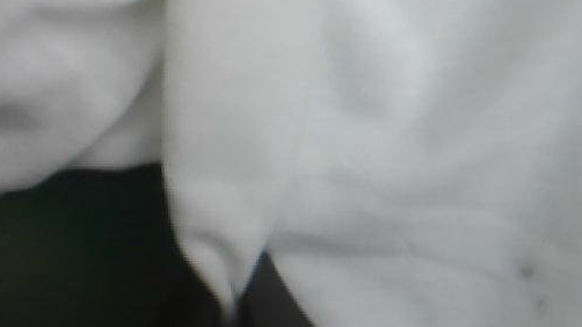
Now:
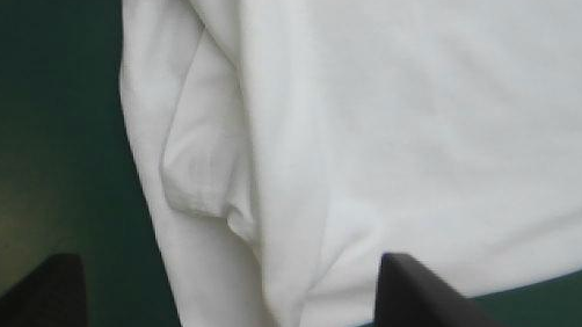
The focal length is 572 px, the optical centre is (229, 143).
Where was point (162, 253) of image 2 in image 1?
out of view
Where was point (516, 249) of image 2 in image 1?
out of view
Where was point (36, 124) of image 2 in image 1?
out of view
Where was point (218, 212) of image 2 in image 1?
out of view
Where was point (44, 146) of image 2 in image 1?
out of view
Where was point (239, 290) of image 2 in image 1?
out of view
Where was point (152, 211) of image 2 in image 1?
out of view
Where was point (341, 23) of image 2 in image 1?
out of view
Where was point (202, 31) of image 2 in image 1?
out of view
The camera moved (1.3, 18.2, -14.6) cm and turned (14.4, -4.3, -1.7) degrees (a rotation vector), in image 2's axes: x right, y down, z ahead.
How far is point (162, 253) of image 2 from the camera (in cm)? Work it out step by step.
Same point in image 1: out of view, so can't triangulate
Depth by eye ~ 27.3 cm
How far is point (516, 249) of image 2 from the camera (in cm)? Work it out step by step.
Same point in image 1: out of view, so can't triangulate
Depth by eye ~ 27.2 cm
